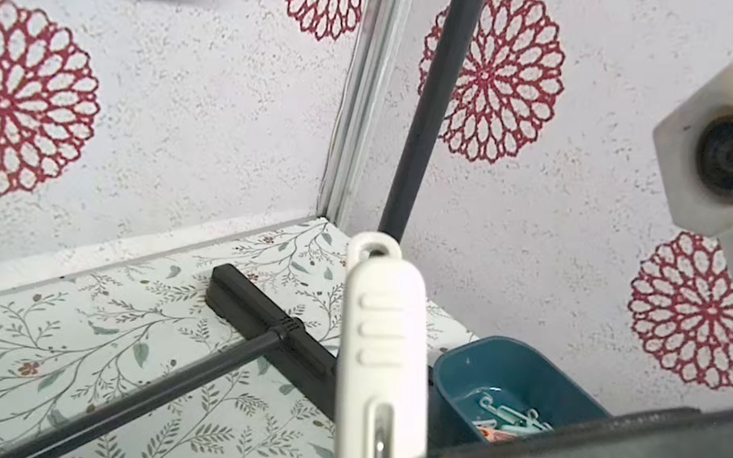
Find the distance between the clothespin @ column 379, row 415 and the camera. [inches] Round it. 3 in
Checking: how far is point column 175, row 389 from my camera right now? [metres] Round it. 0.45 m
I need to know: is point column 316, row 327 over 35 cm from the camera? yes
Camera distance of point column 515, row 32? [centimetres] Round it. 68 cm
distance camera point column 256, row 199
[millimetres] 752 mm
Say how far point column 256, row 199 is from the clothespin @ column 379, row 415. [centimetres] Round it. 70 cm
